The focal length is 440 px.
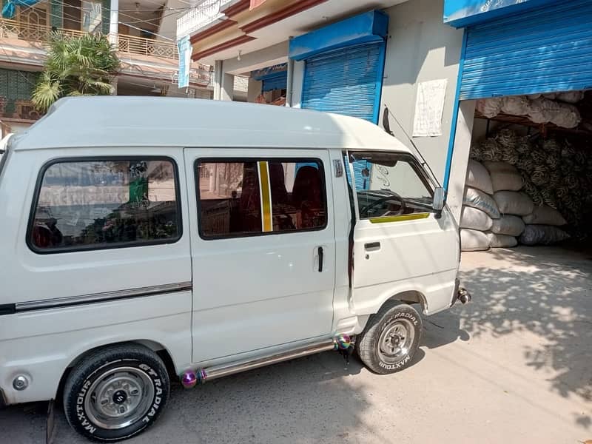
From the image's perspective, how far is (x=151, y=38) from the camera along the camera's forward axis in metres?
27.4

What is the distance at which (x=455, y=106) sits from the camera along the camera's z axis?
22.0 feet

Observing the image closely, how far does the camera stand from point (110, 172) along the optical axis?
2639 mm

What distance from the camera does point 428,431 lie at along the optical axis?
312 centimetres

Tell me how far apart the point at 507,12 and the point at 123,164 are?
5.45m

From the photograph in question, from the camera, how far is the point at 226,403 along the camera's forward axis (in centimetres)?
329

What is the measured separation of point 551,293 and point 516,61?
3163 millimetres

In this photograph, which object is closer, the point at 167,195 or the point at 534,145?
the point at 167,195

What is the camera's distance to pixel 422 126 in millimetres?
7238

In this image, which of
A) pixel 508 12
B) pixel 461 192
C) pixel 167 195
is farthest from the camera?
pixel 461 192

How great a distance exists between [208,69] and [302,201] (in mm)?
20951

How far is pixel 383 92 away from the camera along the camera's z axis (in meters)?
8.00

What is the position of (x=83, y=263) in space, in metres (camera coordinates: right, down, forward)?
(-1.21, 0.24, 2.52)

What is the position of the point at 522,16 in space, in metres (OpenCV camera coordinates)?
(2.94, -2.66, 5.73)

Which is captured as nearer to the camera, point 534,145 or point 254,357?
point 254,357

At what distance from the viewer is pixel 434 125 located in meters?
7.03

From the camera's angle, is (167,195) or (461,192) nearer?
(167,195)

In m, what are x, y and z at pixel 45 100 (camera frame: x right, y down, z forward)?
(-9.52, -4.63, 16.81)

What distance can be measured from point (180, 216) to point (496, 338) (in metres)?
3.73

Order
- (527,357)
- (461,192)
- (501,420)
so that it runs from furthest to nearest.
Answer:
(461,192) → (527,357) → (501,420)

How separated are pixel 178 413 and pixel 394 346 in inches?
74.8

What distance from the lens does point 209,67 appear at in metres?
22.4

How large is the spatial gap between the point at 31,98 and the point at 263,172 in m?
22.5
